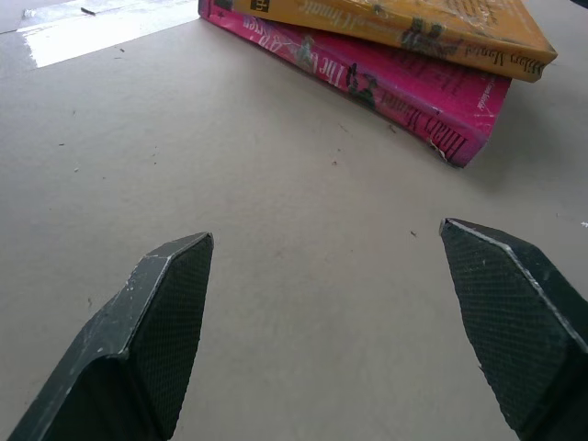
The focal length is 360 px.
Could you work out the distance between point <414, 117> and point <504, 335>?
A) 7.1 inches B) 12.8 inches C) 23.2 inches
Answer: A)
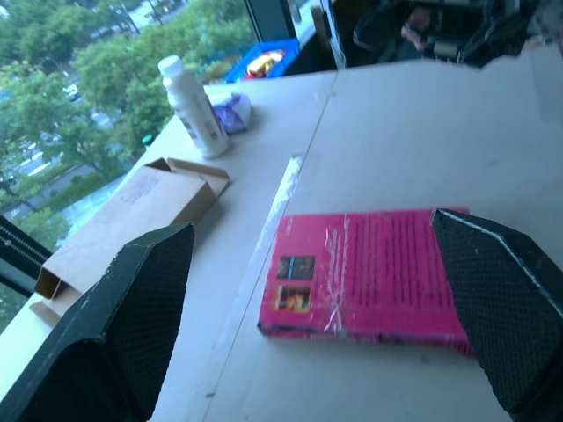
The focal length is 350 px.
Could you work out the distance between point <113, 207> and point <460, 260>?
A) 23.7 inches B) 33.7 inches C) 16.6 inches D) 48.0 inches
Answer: A)
